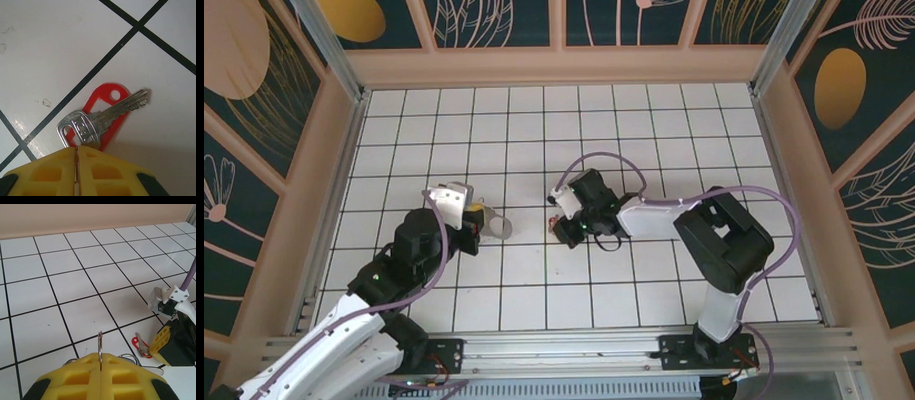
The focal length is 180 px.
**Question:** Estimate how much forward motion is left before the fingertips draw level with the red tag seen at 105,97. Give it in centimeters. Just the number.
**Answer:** 1.9

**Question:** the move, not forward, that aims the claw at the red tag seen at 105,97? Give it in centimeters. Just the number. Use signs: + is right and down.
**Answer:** (+1.6, -2.5)

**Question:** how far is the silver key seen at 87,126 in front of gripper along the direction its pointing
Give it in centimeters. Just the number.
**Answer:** 1.1

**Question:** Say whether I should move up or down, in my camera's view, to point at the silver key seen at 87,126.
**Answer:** up

